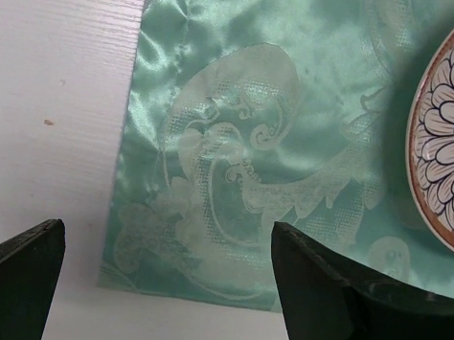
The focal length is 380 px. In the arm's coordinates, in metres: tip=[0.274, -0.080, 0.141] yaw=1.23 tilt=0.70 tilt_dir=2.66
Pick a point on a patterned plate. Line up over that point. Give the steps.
Patterned plate: at (449, 140)
Going straight down, the gripper lands at: (153, 176)
Offset right in the image ≈ 0.221 m
Offset up in the image ≈ 0.025 m
Image right, in the arm's axes = (cos(yaw), sin(yaw)) = (cos(1.23), sin(1.23)) = (0.334, 0.942)
Image up, in the arm's axes = (-sin(yaw), cos(yaw)) = (-0.942, 0.334)
Move = offset right × image right + offset up × image up = 0.221 × (0.334, 0.942) + 0.025 × (-0.942, 0.334) = (0.050, 0.217) m
New position = tip + move = (0.274, -0.080) + (0.050, 0.217) = (0.324, 0.137) m
Length of the move = √(0.050² + 0.217²) = 0.223 m
Lined up already (within 0.02 m)? 0.223 ≥ 0.02, so no
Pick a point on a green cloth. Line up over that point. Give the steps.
Green cloth: at (281, 63)
Going straight down, the gripper lands at: (153, 176)
Offset right in the image ≈ 0.090 m
Offset up in the image ≈ 0.080 m
Image right, in the arm's axes = (cos(yaw), sin(yaw)) = (cos(1.23), sin(1.23)) = (0.334, 0.942)
Image up, in the arm's axes = (-sin(yaw), cos(yaw)) = (-0.942, 0.334)
Move = offset right × image right + offset up × image up = 0.090 × (0.334, 0.942) + 0.080 × (-0.942, 0.334) = (-0.045, 0.111) m
New position = tip + move = (0.274, -0.080) + (-0.045, 0.111) = (0.229, 0.031) m
Length of the move = √((-0.045)² + 0.111²) = 0.120 m
Lined up already (within 0.02 m)? 0.120 ≥ 0.02, so no
